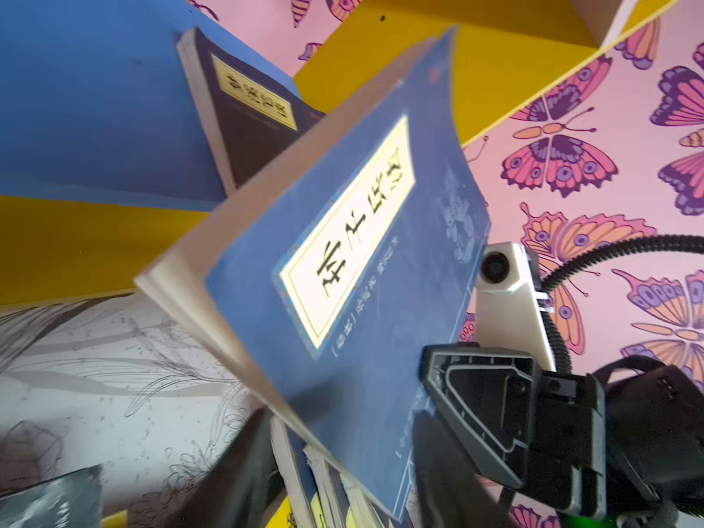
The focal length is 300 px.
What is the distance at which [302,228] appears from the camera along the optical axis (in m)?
0.083

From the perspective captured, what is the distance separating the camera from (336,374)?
0.101m

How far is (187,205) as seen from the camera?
0.571 feet

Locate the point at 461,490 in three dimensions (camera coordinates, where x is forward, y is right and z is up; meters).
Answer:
(0.071, 0.025, -0.049)

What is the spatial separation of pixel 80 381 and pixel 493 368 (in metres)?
0.277

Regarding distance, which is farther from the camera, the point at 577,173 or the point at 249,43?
the point at 577,173

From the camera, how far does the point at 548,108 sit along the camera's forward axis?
1.805ft

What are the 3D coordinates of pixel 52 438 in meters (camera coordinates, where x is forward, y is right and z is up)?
(0.184, -0.193, -0.106)

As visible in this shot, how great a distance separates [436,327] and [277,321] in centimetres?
10.7

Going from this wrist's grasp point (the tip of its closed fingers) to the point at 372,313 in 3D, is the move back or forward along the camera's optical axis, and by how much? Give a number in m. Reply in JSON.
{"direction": "forward", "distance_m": 0.023}

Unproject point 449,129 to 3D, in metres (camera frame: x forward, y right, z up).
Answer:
(0.179, 0.058, 0.076)

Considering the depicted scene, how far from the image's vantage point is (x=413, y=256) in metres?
0.146

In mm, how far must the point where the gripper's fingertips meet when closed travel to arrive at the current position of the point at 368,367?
26

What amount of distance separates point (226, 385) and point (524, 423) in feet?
0.842

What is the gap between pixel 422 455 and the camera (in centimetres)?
8.6

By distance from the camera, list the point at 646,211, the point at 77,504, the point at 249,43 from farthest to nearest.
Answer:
1. the point at 646,211
2. the point at 249,43
3. the point at 77,504

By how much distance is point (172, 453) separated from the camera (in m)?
0.234

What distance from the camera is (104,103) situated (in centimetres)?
15.1

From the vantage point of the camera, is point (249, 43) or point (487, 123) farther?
point (249, 43)

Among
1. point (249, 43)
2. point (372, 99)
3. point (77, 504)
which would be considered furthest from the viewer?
point (249, 43)

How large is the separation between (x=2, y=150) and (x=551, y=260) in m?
0.688

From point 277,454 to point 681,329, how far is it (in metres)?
0.646

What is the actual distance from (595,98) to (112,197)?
27.56 inches

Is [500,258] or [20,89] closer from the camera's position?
[20,89]

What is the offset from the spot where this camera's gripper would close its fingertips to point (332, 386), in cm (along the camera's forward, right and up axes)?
(0.5, -0.2, 1.1)

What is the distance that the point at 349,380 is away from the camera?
106 mm

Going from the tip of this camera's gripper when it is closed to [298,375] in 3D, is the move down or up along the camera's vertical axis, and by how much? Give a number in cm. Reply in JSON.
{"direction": "up", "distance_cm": 1.8}
